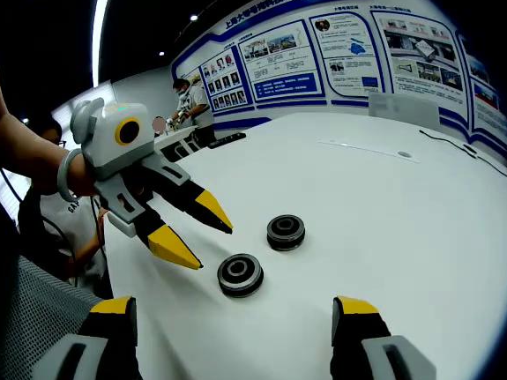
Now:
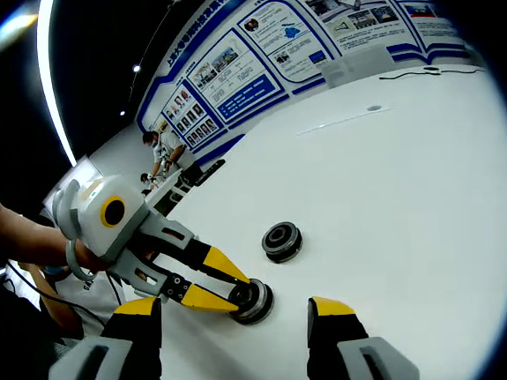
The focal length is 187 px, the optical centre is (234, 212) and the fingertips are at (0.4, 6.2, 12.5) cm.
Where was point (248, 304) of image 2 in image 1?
[239, 277]
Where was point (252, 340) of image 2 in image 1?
[232, 313]
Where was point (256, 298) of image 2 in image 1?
[249, 275]
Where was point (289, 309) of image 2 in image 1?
[277, 296]
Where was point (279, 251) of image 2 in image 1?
[282, 240]
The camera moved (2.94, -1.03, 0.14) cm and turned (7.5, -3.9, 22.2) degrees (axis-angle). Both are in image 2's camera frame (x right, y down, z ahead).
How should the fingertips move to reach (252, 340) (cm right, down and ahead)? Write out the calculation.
Same point in image 1: (232, 313)
Lens distortion: large, but it has little effect on this depth
With the camera's turn undone = (232, 313) rotated by (-7.5, 3.9, -22.2) degrees = (292, 338)
Shift in x = 292 - 252 = 40 px
Pixels from centre = 292 - 234 = 58 px
Depth = (focal length * move right - pixels from centre * move ahead) / shift = (187 * 2.94 - 58 * 0.14) / 40 = (549.78 - 8.12) / 40 = 541.66 / 40 = 13.5 cm
Right of the camera ≈ 1.6 cm
Down from the camera ≈ 11.2 cm
Offset = (right, down, depth) - fingertips = (1.6, 11.2, 13.5) - (0.4, 6.2, 12.5) = (1.2, 5.0, 1.0) cm
If I closed now, would that point be between the fingertips? no
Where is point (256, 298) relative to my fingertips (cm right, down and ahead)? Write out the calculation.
Same point in image 1: (249, 275)
Lens distortion: small
With the camera's turn undone = (249, 275) rotated by (-7.5, 3.9, -22.2) degrees = (292, 290)
Shift in x = 292 - 256 = 36 px
Pixels from centre = 292 - 234 = 58 px
Depth = (focal length * move right - pixels from centre * move ahead) / shift = (187 * 2.94 - 58 * 0.14) / 36 = (549.78 - 8.12) / 36 = 541.66 / 36 = 15.0 cm
Right of the camera ≈ 2.0 cm
Down from the camera ≈ 7.5 cm
Offset = (right, down, depth) - fingertips = (2.0, 7.5, 15.0) - (0.4, 6.2, 12.5) = (1.6, 1.3, 2.5) cm
If I closed now, would that point be between the fingertips? no
